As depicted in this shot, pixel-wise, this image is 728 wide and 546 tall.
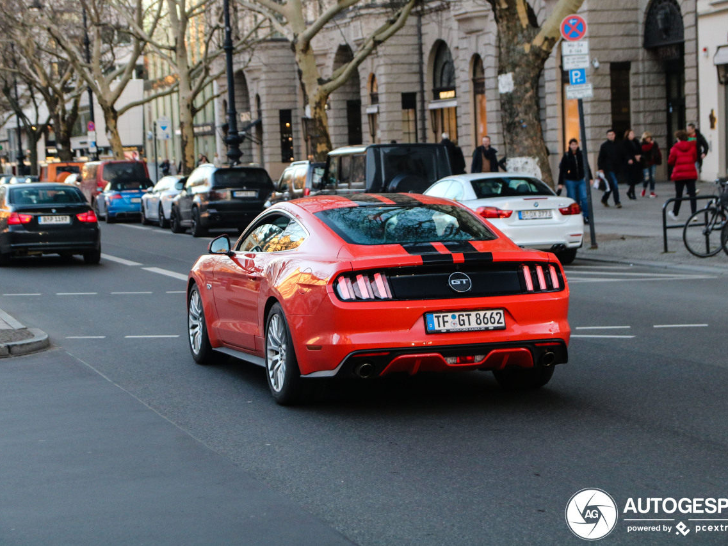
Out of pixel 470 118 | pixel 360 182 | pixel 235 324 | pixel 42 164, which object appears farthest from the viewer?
pixel 42 164

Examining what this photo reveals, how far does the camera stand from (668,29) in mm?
33312

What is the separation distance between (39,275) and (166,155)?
61.5m

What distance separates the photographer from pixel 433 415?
717 centimetres

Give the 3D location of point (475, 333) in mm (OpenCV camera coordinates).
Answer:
(660, 360, 7099)

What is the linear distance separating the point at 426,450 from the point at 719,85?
26.1 m

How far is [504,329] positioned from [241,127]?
58474 millimetres

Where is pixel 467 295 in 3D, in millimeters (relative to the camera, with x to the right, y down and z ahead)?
(617, 133, 7126)

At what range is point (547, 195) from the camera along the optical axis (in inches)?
687

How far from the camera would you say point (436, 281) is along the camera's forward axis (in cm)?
710

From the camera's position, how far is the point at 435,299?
7046 mm

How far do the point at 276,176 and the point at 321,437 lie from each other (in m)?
54.9

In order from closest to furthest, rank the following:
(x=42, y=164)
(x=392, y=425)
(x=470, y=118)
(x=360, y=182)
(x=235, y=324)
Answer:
(x=392, y=425)
(x=235, y=324)
(x=360, y=182)
(x=470, y=118)
(x=42, y=164)

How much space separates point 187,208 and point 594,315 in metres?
17.3

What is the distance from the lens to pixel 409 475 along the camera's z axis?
5732 millimetres

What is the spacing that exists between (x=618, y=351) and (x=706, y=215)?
794 centimetres

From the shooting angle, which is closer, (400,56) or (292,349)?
(292,349)

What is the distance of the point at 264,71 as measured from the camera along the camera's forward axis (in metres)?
59.2

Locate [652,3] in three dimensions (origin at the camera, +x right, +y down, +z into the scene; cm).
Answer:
(810, -758, 3372)

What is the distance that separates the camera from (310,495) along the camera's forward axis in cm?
543

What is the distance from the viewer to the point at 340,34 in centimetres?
5028

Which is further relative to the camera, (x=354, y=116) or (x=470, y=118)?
(x=354, y=116)

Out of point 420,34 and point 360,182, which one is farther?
point 420,34
